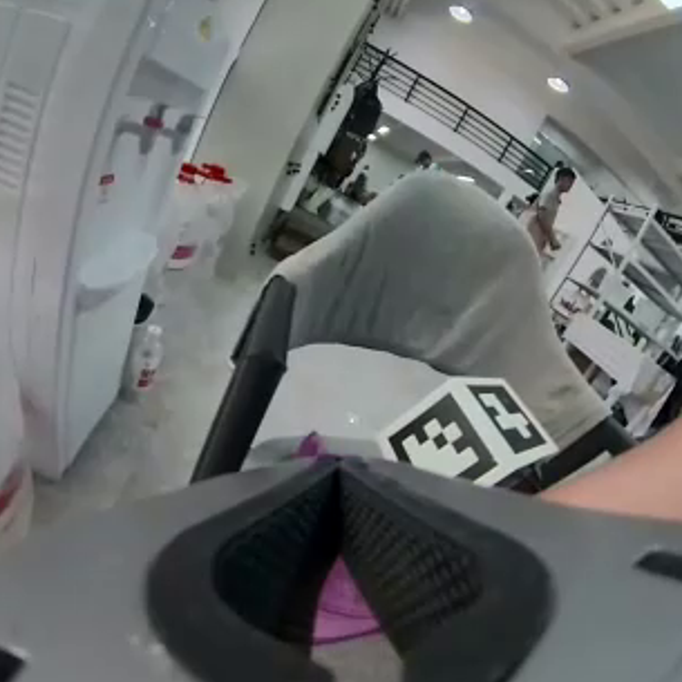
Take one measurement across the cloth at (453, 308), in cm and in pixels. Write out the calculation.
True span: about 27.0 cm
Opposite edges: (432, 366), (492, 202)
Span in pixels = sqrt((492 - 432)^2 + (366 - 202)^2) = 175 px
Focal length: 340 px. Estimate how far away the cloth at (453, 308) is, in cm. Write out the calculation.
Distance from the camera = focal length * true span / span in pixels = 340 * 27.0 / 175 = 52.5 cm
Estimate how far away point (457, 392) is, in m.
0.196
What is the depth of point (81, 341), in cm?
44.7
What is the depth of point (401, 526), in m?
0.076
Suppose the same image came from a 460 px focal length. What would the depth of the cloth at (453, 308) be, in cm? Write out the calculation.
Distance from the camera = focal length * true span / span in pixels = 460 * 27.0 / 175 = 71.0 cm
